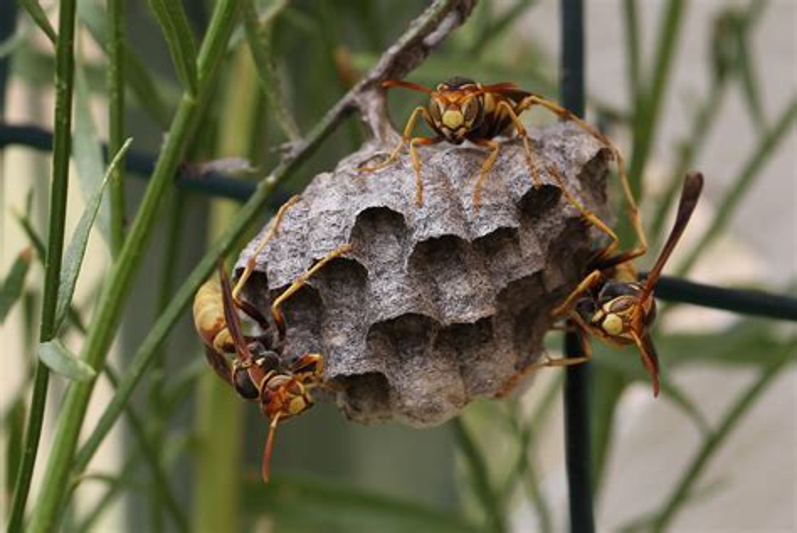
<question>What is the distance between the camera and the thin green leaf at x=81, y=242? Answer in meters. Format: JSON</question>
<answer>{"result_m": 0.162}</answer>
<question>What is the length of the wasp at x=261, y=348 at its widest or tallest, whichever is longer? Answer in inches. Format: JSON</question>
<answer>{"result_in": 1.0}</answer>
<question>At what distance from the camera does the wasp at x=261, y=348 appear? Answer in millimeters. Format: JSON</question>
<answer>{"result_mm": 174}</answer>
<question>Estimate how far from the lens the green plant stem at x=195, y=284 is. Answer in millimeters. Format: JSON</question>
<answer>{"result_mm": 178}</answer>
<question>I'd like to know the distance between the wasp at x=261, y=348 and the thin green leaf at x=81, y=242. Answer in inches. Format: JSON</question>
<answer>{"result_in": 0.8}</answer>
